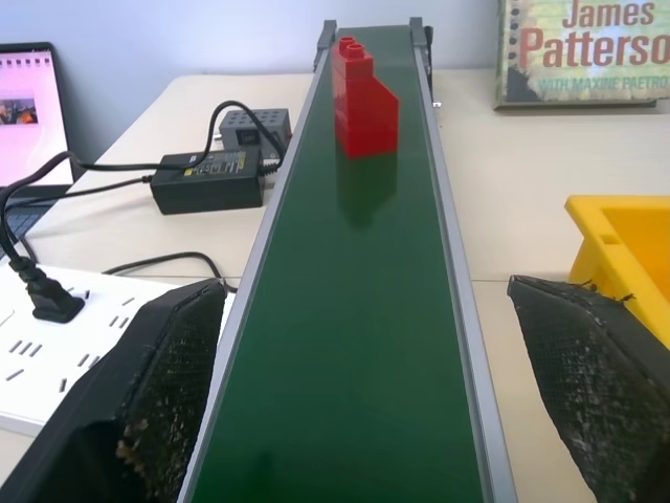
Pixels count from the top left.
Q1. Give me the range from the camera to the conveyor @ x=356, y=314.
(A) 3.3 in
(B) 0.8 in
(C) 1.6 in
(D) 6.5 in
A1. (D) 6.5 in

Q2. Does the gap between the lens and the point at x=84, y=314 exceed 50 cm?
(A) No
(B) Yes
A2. (A) No

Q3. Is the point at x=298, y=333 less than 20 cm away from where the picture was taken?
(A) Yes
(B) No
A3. (A) Yes

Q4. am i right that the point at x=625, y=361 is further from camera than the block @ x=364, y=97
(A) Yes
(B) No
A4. (B) No

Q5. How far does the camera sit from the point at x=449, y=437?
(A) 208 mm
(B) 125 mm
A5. (B) 125 mm

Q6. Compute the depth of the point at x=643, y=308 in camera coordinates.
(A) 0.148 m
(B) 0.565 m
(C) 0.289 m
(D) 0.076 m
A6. (A) 0.148 m

